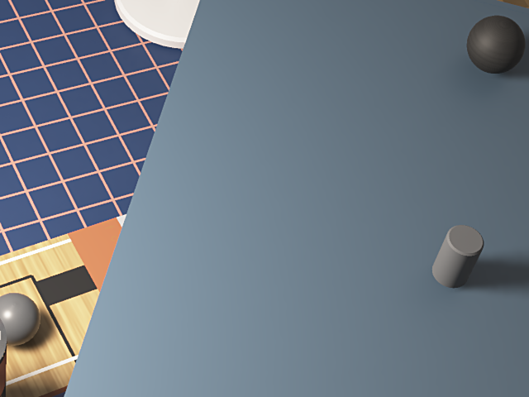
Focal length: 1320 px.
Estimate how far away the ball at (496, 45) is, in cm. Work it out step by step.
True size ≈ 3.9 cm
Edge pixels: (496, 16), (496, 73)
Apparent size = 73 - 16 = 57 px
Depth = focal length × true size / apparent size = 1320 × 3.9 / 57 = 90.3 cm
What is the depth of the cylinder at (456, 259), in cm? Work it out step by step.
True size ≈ 4.0 cm
Edge pixels: (444, 285), (471, 228)
Apparent size = √((471 - 444)² + (285 - 228)²) = 63 px
Depth = focal length × true size / apparent size = 1320 × 4.0 / 63 = 83.8 cm
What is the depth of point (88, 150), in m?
1.140
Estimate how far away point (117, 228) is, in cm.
109.3
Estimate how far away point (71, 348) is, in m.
1.015
